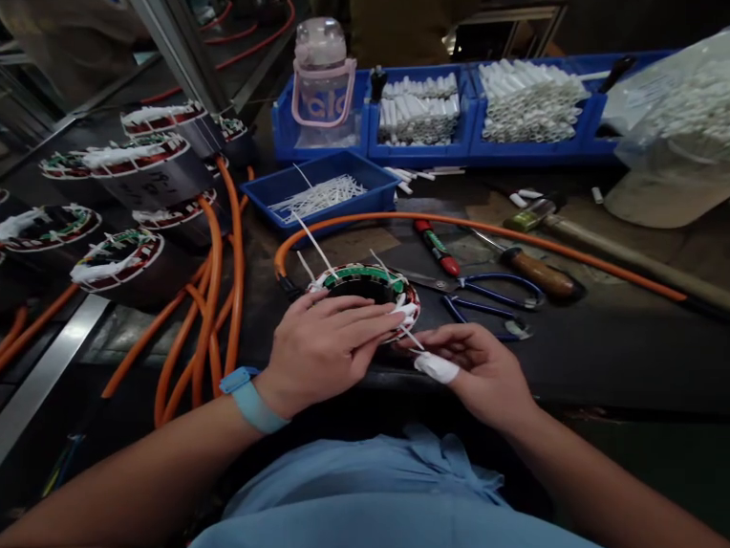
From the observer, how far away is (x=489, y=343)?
23.9cm

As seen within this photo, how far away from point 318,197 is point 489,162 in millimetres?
287

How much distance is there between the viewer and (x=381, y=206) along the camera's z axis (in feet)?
1.495

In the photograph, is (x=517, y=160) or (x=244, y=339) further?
(x=517, y=160)

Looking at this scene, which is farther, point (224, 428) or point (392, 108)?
point (392, 108)

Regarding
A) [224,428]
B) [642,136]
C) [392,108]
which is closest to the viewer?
[224,428]

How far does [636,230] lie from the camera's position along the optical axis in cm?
44.6

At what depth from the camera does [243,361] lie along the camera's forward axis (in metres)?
0.320

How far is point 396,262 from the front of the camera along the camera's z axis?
1.364ft

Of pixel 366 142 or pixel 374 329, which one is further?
pixel 366 142

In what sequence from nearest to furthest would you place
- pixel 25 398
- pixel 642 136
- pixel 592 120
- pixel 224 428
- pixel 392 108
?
1. pixel 224 428
2. pixel 25 398
3. pixel 642 136
4. pixel 592 120
5. pixel 392 108

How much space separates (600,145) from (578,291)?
1.079 ft

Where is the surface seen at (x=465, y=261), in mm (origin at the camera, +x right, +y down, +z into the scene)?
(133, -21, 420)

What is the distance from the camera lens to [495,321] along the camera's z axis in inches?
14.27

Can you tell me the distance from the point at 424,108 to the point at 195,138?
360mm

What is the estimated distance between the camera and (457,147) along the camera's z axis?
0.504m

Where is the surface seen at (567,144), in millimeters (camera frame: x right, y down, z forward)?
(295, -250, 488)

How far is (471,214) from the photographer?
0.473 metres

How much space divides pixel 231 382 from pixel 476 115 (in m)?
0.563

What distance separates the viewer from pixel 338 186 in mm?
507

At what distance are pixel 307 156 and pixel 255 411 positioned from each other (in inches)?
19.60

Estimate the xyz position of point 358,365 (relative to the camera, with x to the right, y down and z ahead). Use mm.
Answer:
(-6, 97, 233)

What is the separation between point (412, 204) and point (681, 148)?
29.8 centimetres
